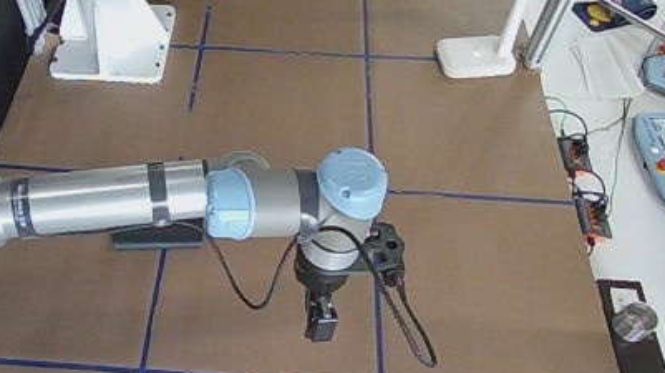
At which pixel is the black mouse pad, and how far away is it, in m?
(155, 236), 1.151 m
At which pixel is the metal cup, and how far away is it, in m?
(634, 322), 1.084 m
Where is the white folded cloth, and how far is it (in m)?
(602, 67), 1.583 m
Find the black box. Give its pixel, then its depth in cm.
(642, 365), 106.8 cm
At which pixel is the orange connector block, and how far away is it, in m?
(589, 199), 1.300 m
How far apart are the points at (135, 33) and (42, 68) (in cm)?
23.6
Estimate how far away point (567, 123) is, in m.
1.460
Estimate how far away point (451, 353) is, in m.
1.040
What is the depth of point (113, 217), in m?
0.756
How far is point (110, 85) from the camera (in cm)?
140.8
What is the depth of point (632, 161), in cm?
141.4
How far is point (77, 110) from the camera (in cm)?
135.9
